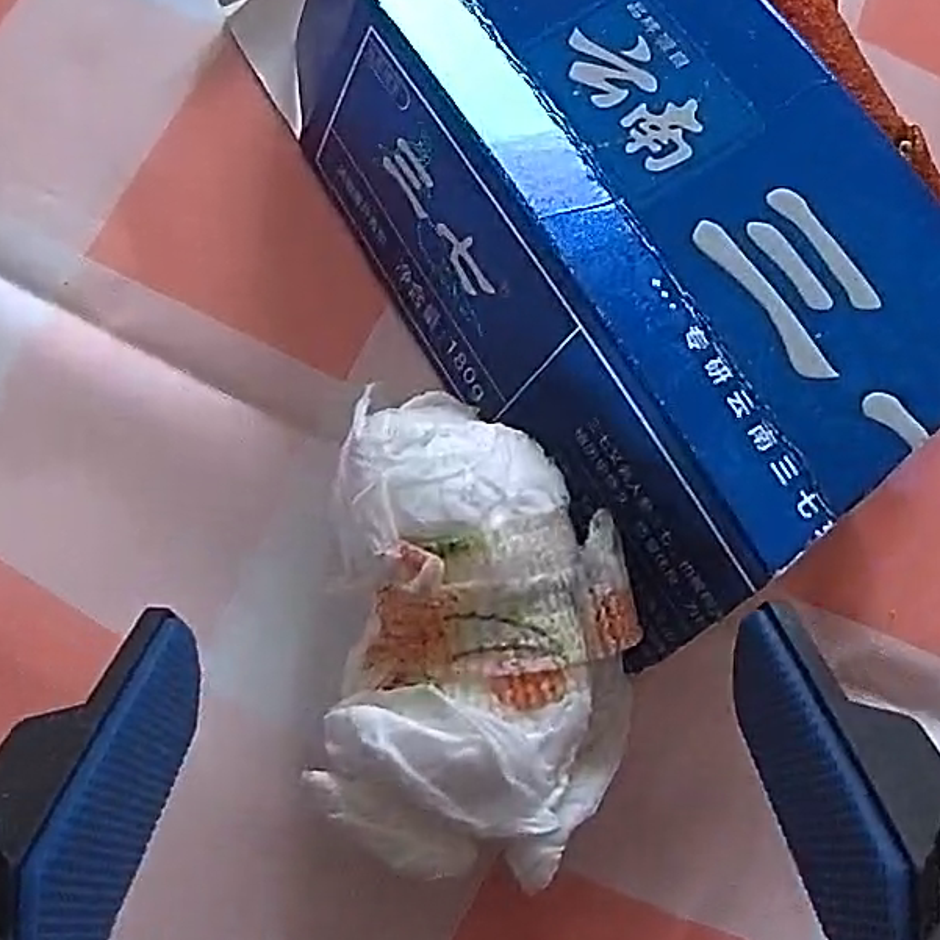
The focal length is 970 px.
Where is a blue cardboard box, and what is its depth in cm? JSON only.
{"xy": [612, 191], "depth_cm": 13.2}
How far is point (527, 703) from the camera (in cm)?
11.5
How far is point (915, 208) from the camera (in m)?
0.126
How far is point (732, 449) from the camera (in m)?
0.120
